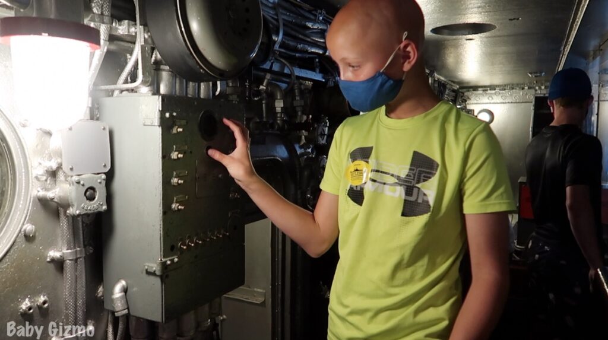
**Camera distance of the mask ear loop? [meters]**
Roughly 1.15 m.

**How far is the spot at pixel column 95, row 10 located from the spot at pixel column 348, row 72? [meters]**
Roughly 0.62 m.

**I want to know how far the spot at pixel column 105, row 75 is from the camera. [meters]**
Roughly 1.50 m.

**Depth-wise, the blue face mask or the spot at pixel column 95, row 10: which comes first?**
The blue face mask.

